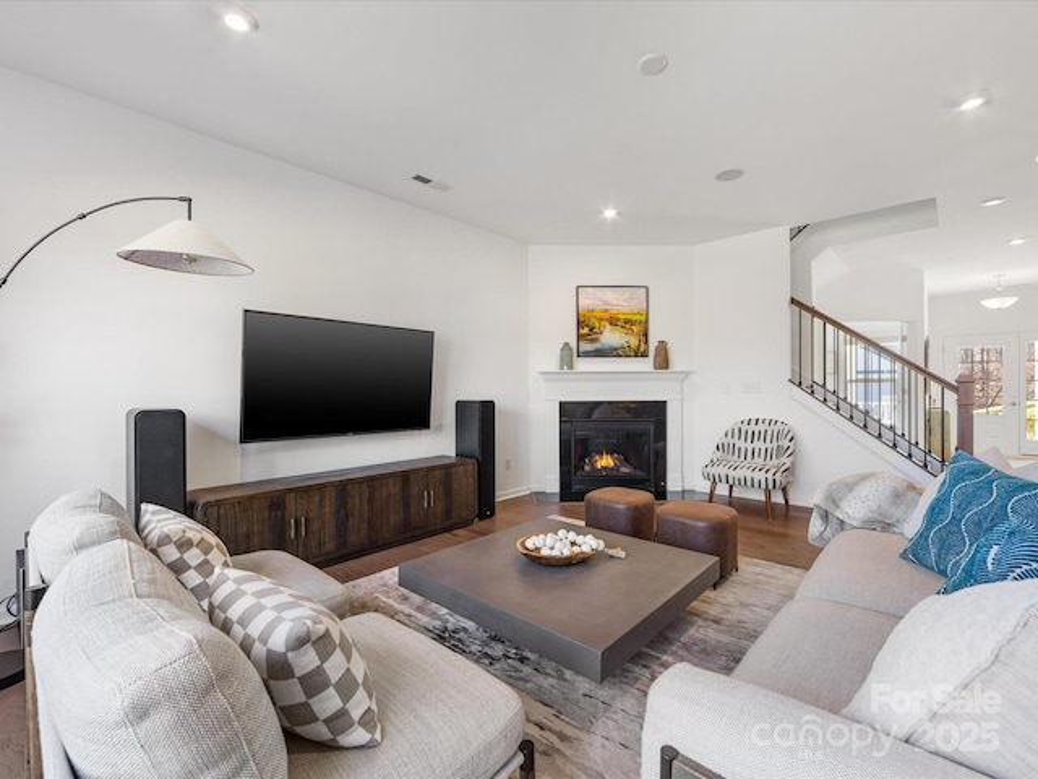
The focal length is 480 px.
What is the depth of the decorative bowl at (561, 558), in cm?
217.6
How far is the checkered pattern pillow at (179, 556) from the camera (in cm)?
144.8
